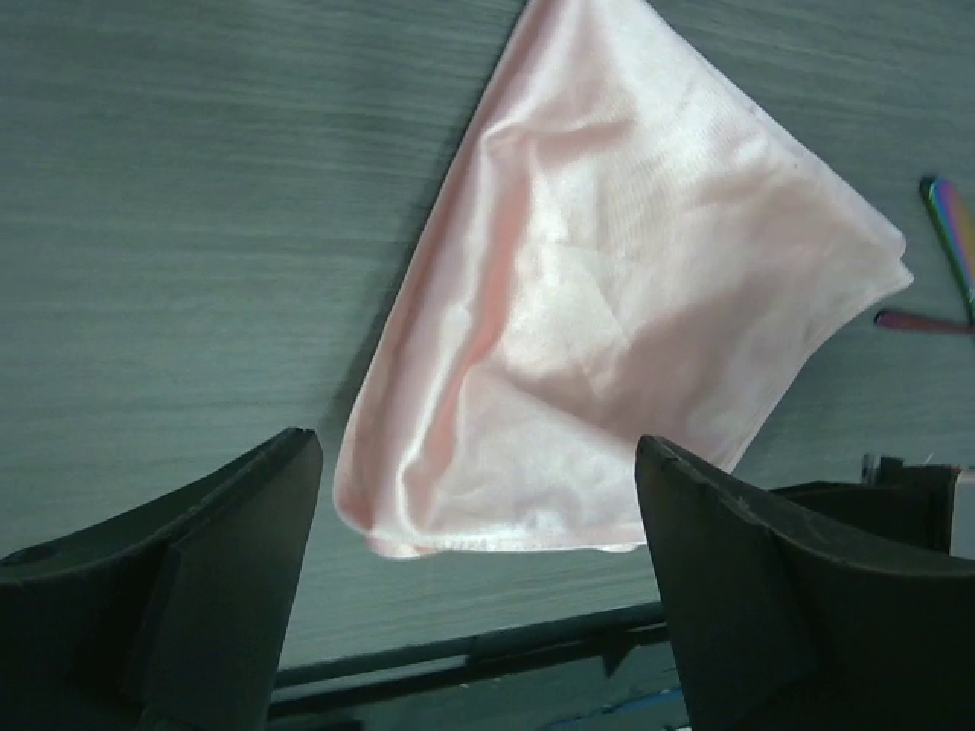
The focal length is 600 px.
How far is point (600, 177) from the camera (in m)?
0.251
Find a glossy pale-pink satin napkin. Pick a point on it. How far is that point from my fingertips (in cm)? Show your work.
Where the fingertips would meet: pixel (475, 442), depth ~ 14.9 cm
Glossy pale-pink satin napkin: pixel (637, 258), depth ~ 28.0 cm
Forward = object depth - fingertip depth = 28.0 - 14.9 = 13.1 cm
Right of the fingertips ~ 7.3 cm
Down from the fingertips ~ -7.0 cm
Straight-line distance = sqrt(forward**2 + right**2 + down**2) = sqrt(13.1**2 + 7.3**2 + (-7.0)**2) = 16.5 cm
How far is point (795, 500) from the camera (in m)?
0.270
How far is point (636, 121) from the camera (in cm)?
24.6
